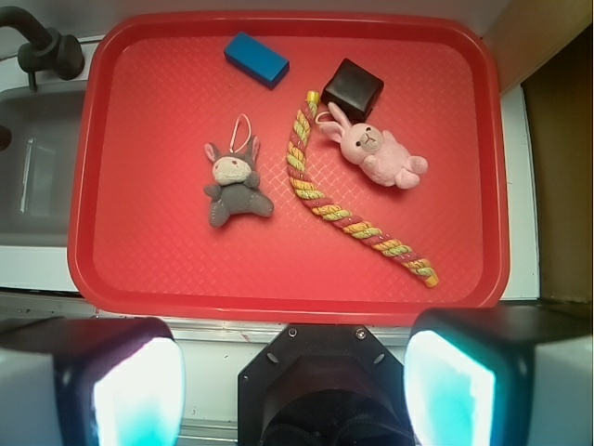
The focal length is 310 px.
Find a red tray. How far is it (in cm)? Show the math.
Position in the image: (102, 139)
Edge pixels: (77, 161), (503, 173)
Size in pixels = sqrt((503 - 77)^2 + (173 - 161)^2) = 426 px
Real size: about 40.6 cm
Distance from the camera = focal length * real size / size in pixels = 310 * 40.6 / 426 = 29.5 cm
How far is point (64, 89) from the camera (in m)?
0.31
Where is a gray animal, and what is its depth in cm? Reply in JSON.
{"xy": [236, 183], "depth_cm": 26.2}
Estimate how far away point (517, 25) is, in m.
0.25
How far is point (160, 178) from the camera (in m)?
0.29
